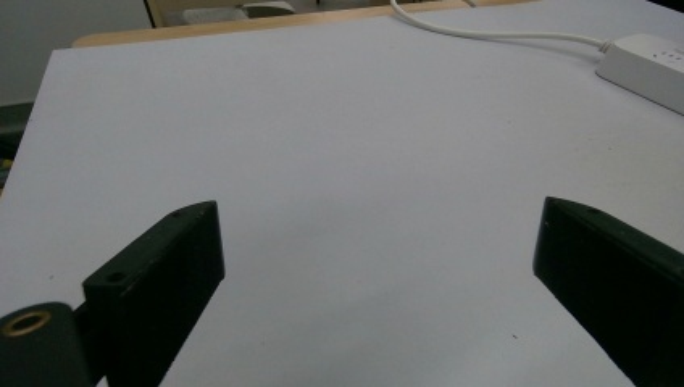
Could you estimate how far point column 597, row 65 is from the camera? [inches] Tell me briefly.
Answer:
About 14.3 inches.
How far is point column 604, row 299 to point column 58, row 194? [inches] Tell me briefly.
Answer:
~10.6 inches
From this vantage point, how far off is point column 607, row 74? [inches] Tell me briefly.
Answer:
Looks like 13.3 inches.
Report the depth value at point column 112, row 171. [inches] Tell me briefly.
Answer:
Depth: 9.0 inches.
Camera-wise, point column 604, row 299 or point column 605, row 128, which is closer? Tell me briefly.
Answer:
Point column 604, row 299, I think.
